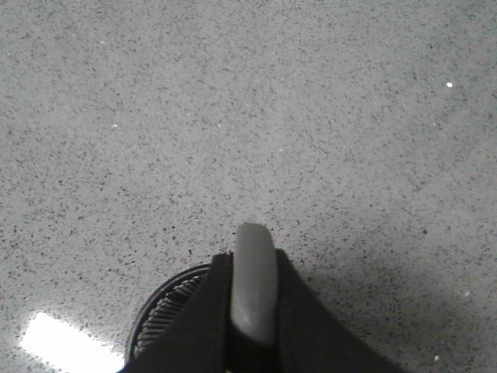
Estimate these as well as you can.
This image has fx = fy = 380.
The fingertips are 6.8 inches off the counter.
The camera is 11.6 inches above the counter.
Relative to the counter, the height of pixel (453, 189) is 0.0 inches.
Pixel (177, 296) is 3.4 inches above the counter.
